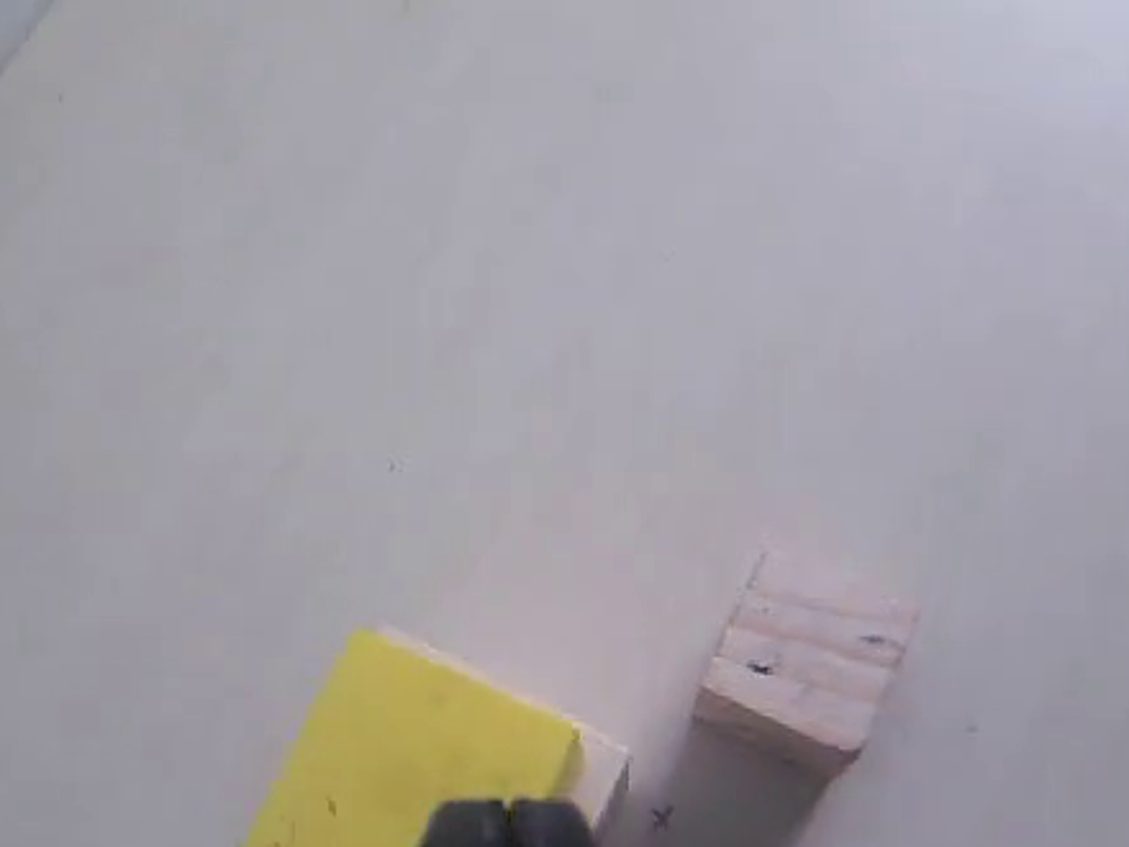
Input: Would pushing the yellow cube at x=404, y=737 to the left, as seen from the camera, move it toward the smallest cube at x=809, y=653?
Output: no
Input: Splitting the image with a vertical line between the yellow cube at x=404, y=737 and the smallest cube at x=809, y=653, is the yellow cube at x=404, y=737 in the left or right part?
Output: left
